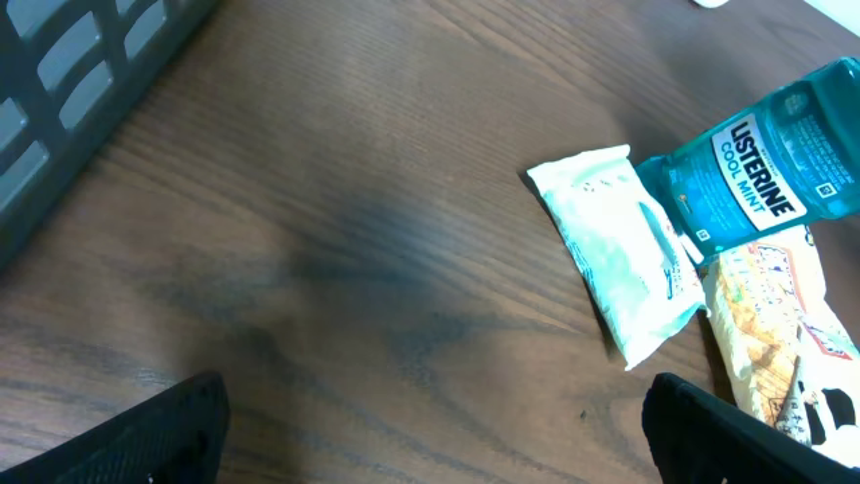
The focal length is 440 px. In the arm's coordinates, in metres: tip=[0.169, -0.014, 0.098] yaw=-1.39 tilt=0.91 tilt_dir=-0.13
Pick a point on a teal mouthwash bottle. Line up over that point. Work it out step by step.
Teal mouthwash bottle: pixel (762, 175)
Where the gripper would land: (339, 410)
Offset right in the picture ≈ 0.192 m
Offset up in the picture ≈ 0.113 m
Picture right, in the arm's axes = (cos(yaw), sin(yaw)) = (cos(-1.39), sin(-1.39)) = (0.180, -0.984)
Picture up, in the arm's axes = (-sin(yaw), cos(yaw)) = (0.984, 0.180)
Move = offset right × picture right + offset up × picture up = 0.192 × (0.180, -0.984) + 0.113 × (0.984, 0.180) = (0.146, -0.169) m
New position = tip + move = (0.169, -0.014) + (0.146, -0.169) = (0.315, -0.183) m
Length of the move = √(0.146² + (-0.169)²) = 0.223 m
Lined up to begin with (within 0.02 m)? 0.223 ≥ 0.02, so no
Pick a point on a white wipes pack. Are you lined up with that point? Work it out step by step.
White wipes pack: pixel (613, 223)
Where the gripper would land: (339, 410)
Offset right in the picture ≈ 0.137 m
Offset up in the picture ≈ 0.098 m
Picture right, in the arm's axes = (cos(yaw), sin(yaw)) = (cos(-1.39), sin(-1.39)) = (0.180, -0.984)
Picture up, in the arm's axes = (-sin(yaw), cos(yaw)) = (0.984, 0.180)
Move = offset right × picture right + offset up × picture up = 0.137 × (0.180, -0.984) + 0.098 × (0.984, 0.180) = (0.121, -0.117) m
New position = tip + move = (0.169, -0.014) + (0.121, -0.117) = (0.290, -0.131) m
Length of the move = √(0.121² + (-0.117)²) = 0.168 m
Lined up (within 0.02 m)? 0.168 ≥ 0.02, so no
